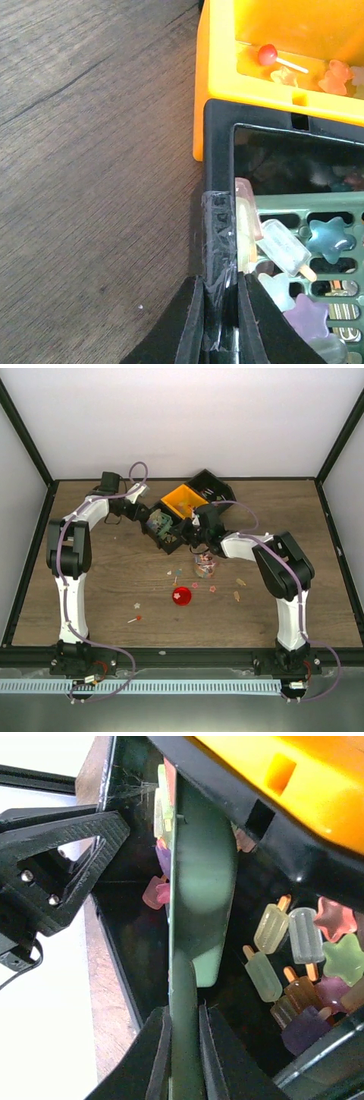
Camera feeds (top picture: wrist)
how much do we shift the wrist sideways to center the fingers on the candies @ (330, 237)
0.054 m to the right, roughly.
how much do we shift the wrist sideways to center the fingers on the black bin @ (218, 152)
0.001 m to the left, roughly.
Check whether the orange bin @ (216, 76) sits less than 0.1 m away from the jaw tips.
Yes.
